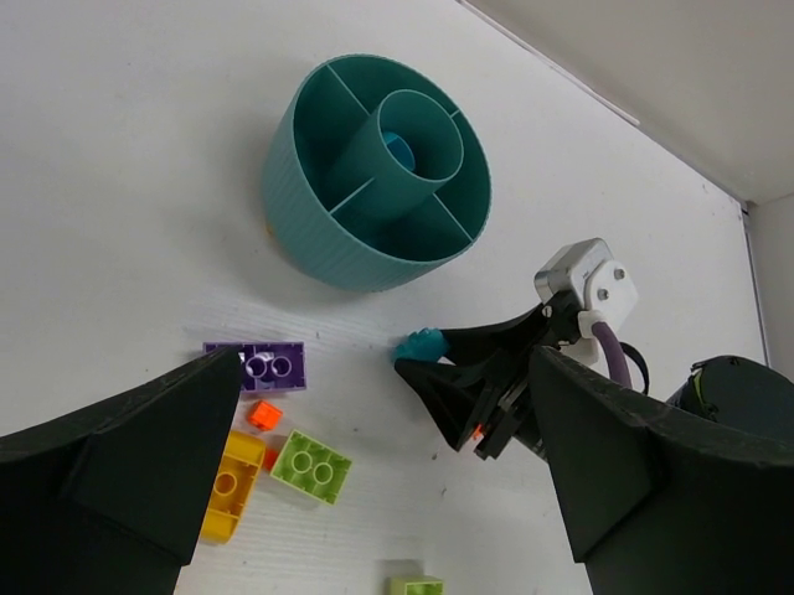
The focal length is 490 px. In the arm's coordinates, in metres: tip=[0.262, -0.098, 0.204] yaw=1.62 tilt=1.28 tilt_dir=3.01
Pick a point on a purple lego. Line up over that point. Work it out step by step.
Purple lego: at (274, 366)
Where the gripper would land: (234, 420)
Gap right in the image ≈ 0.019 m
Gap up in the image ≈ 0.035 m
Image right, in the arm's axes = (cos(yaw), sin(yaw)) = (cos(1.62), sin(1.62)) = (-0.049, 0.999)
Image up, in the arm's axes = (-sin(yaw), cos(yaw)) = (-0.999, -0.049)
Move = gap right × image right + gap up × image up = 0.019 × (-0.049, 0.999) + 0.035 × (-0.999, -0.049) = (-0.036, 0.017) m
Goal = tip + move = (0.262, -0.098) + (-0.036, 0.017) = (0.226, -0.081) m
Length of the move = √((-0.036)² + 0.017²) = 0.040 m
Already lined up (within 0.02 m)? 0.040 ≥ 0.02, so no
